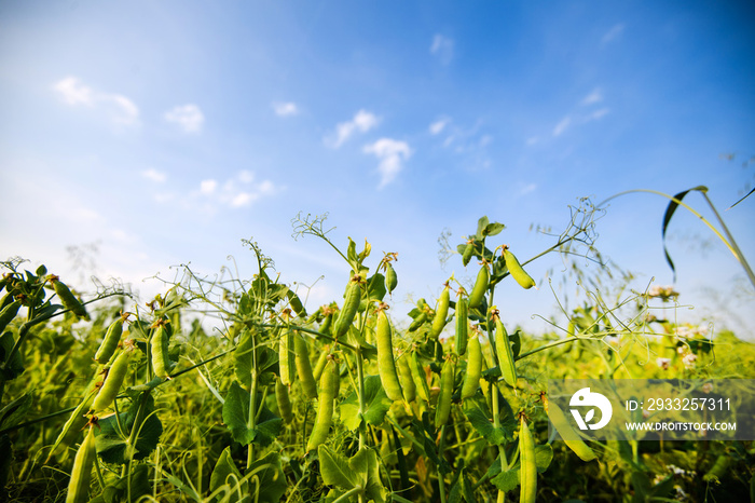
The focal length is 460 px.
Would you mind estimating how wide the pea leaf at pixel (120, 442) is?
Around 4 cm
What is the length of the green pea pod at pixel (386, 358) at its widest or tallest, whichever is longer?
Around 7 cm
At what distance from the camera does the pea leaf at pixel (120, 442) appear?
Around 37 cm
